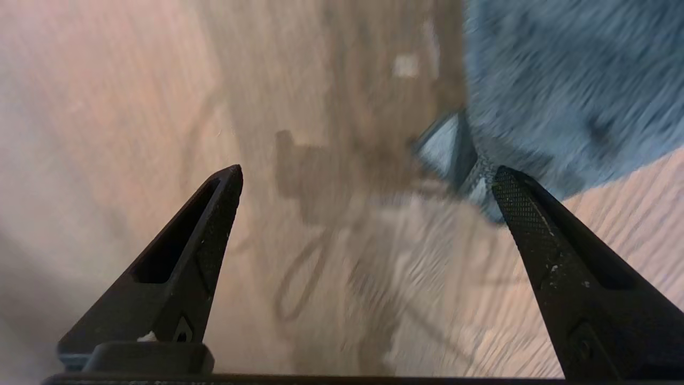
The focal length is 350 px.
I'm trying to figure out if the spot at pixel (660, 260) or the spot at pixel (652, 66) is closer to the camera. Which? The spot at pixel (652, 66).
Which is the more distant of the spot at pixel (281, 309) and the spot at pixel (601, 75)? The spot at pixel (281, 309).
The spot at pixel (33, 321) is how far from the camera? Answer in centimetres. 38.9 cm.
the depth at the spot at pixel (616, 107)? Answer in centimetres. 13.2 cm.
If I'm looking through this camera, how far away is the spot at pixel (597, 48)? Answer in centimetres. 12.5 cm.
